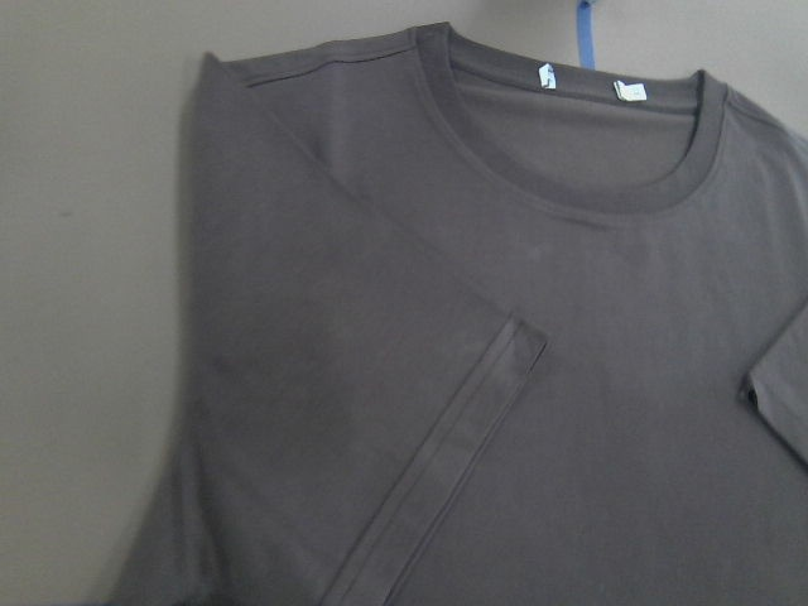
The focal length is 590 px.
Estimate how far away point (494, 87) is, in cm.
33.6
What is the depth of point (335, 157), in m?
0.298
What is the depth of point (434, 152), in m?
0.313
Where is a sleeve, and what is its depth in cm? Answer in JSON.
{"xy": [357, 371], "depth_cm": 26.6}
